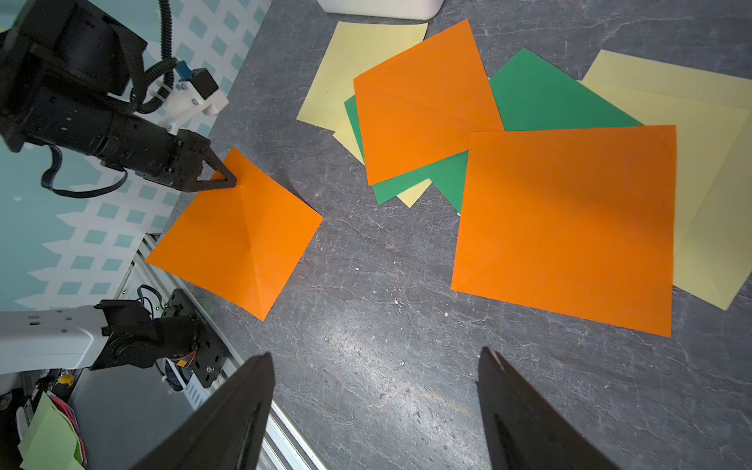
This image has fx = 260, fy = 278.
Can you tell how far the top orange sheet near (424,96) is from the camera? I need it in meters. 0.389
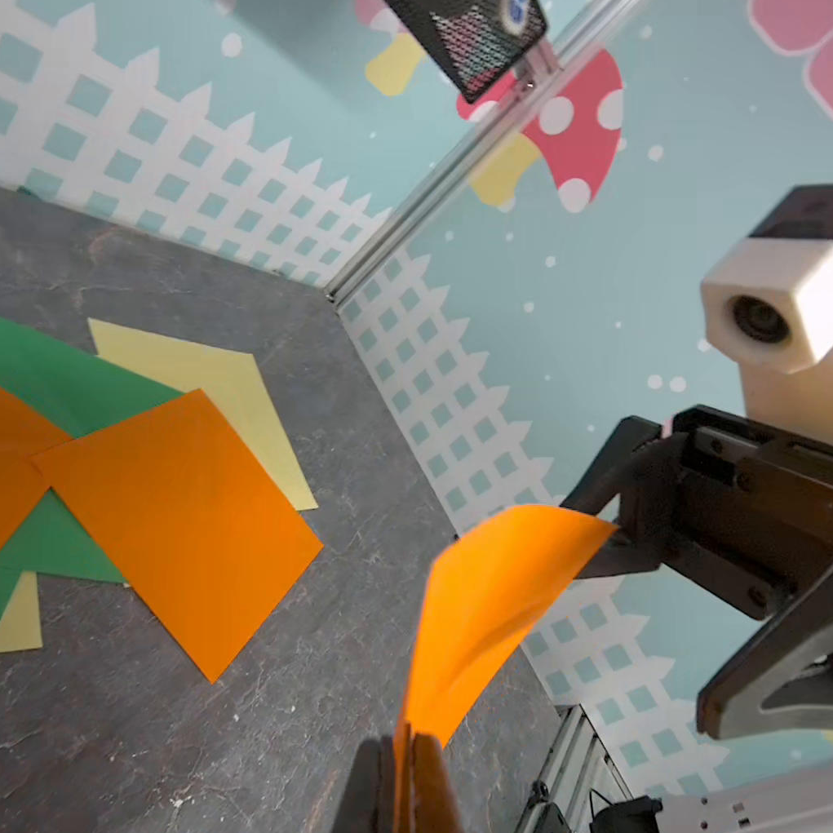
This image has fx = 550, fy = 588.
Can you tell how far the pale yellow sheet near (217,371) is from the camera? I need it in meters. 0.571
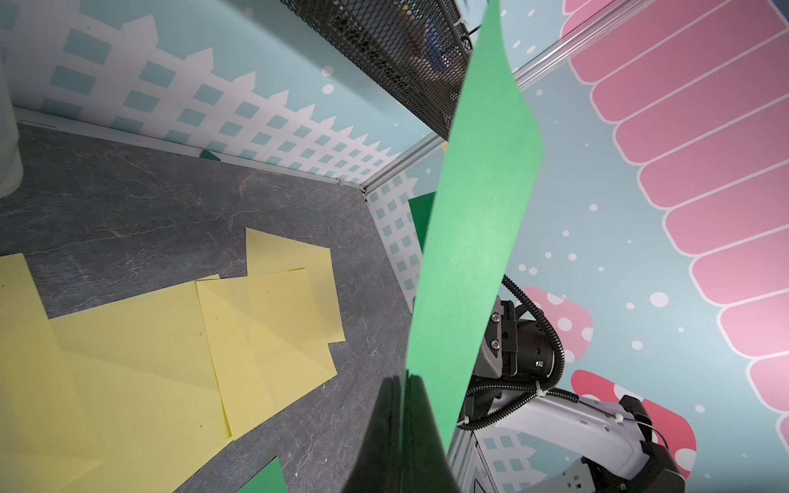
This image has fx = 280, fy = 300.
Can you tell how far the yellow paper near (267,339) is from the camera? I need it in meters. 0.413
